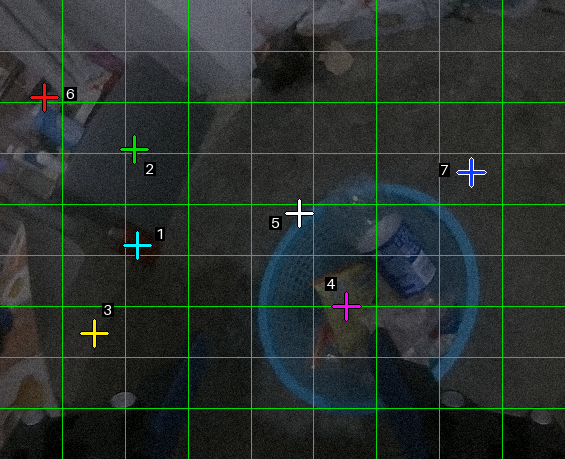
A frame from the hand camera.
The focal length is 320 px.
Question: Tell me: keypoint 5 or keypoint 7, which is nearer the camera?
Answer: keypoint 7

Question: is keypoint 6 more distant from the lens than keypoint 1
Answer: yes

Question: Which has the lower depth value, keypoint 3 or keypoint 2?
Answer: keypoint 2

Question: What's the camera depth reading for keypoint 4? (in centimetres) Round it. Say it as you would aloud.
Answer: thirty-eight centimetres

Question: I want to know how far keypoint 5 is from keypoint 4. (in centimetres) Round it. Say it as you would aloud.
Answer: thirty-seven centimetres

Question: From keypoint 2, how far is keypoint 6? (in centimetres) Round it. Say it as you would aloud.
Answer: seventy-eight centimetres

